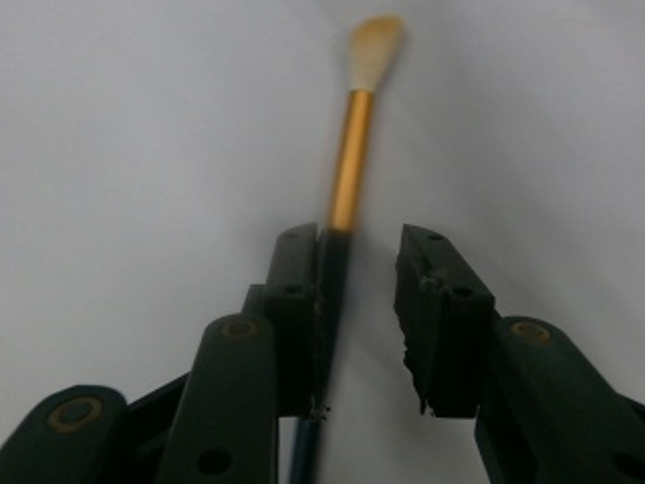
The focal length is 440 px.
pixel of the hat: No hat in this image.
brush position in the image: (349, 164)
